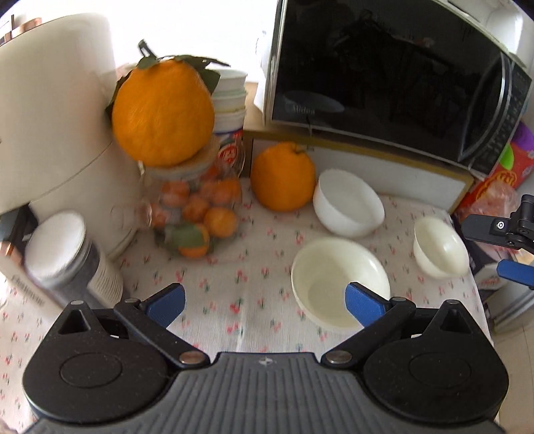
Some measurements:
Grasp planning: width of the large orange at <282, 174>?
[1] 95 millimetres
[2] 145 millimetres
[1] 95 millimetres
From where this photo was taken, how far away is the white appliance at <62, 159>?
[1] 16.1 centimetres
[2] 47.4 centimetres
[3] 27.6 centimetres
[1] 16.1 centimetres
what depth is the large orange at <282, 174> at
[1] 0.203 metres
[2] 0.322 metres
[2] 0.322 metres
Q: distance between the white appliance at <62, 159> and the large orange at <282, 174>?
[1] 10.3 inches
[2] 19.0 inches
[1] 10.3 inches
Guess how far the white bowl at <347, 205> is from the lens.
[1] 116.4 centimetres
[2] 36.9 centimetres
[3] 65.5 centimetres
[2] 36.9 centimetres
